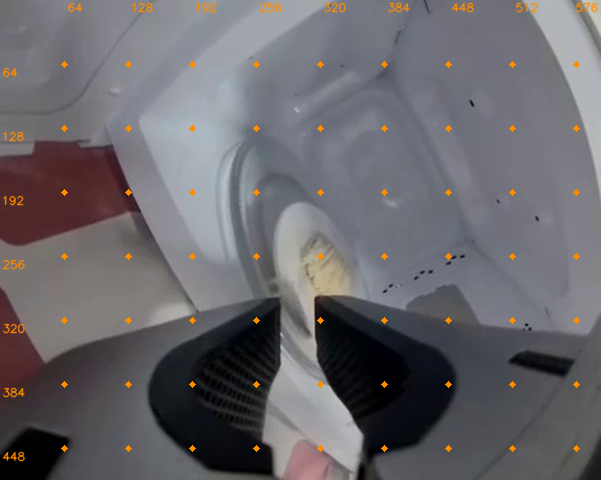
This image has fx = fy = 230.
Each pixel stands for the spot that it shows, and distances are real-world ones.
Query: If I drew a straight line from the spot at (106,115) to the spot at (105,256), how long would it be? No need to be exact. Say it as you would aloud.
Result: three inches
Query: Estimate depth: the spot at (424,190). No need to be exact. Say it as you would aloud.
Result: twelve inches
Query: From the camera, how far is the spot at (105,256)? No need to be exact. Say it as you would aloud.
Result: four inches
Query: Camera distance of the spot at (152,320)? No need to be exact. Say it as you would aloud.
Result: four inches
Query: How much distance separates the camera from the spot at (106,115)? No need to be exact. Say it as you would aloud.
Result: three inches
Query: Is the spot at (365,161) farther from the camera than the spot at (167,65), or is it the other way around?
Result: the spot at (365,161)
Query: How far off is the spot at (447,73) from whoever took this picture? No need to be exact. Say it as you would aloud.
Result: five inches
